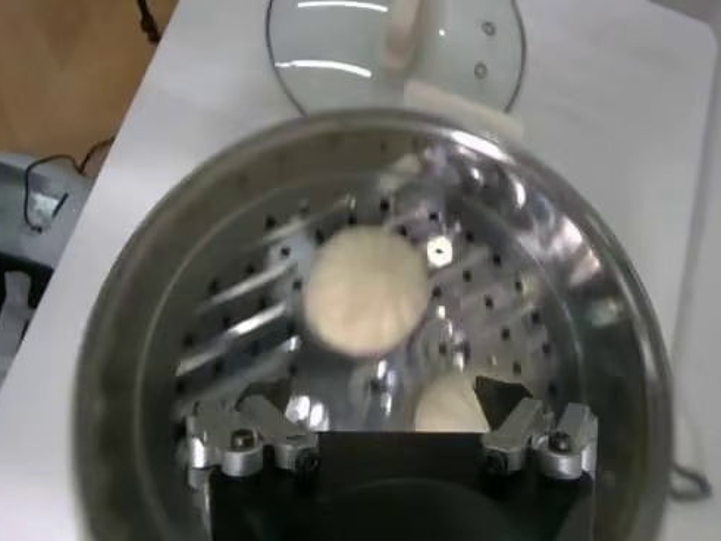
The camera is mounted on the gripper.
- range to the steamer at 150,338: 29.1 centimetres.
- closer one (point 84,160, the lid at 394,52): The lid at 394,52.
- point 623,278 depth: 25.8 centimetres.
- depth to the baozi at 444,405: 27.3 centimetres.
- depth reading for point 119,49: 126.7 centimetres.
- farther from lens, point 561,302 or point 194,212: Point 561,302.
